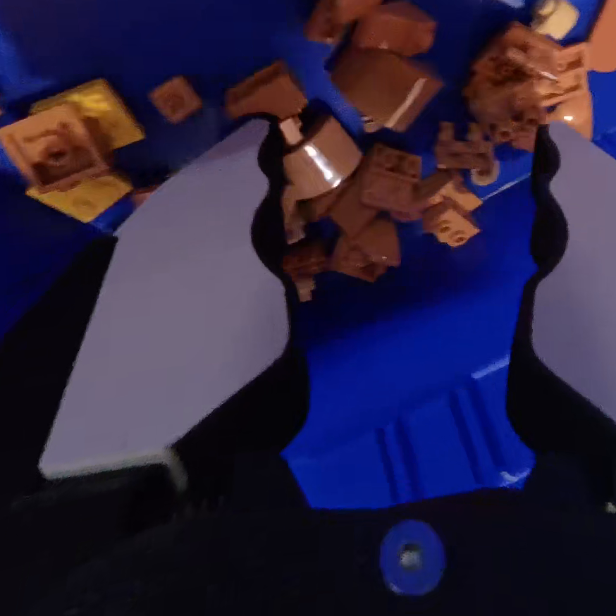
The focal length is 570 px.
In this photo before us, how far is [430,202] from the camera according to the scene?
0.524 feet

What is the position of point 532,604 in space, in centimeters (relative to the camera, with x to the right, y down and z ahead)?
(1.9, 2.3, 5.2)

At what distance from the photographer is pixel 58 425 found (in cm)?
7.5

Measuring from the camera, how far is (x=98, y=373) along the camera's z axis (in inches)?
3.10

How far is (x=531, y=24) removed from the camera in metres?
0.119

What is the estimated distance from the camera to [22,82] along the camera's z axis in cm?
12.3

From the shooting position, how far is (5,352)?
0.083m

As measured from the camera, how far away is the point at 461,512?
0.189ft

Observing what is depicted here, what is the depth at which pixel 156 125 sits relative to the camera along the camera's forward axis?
0.446 feet

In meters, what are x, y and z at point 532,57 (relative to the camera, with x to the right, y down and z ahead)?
(0.053, -0.059, 0.117)

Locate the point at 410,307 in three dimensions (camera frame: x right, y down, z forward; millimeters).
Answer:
(33, -2, 176)

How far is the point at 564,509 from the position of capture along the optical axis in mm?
57
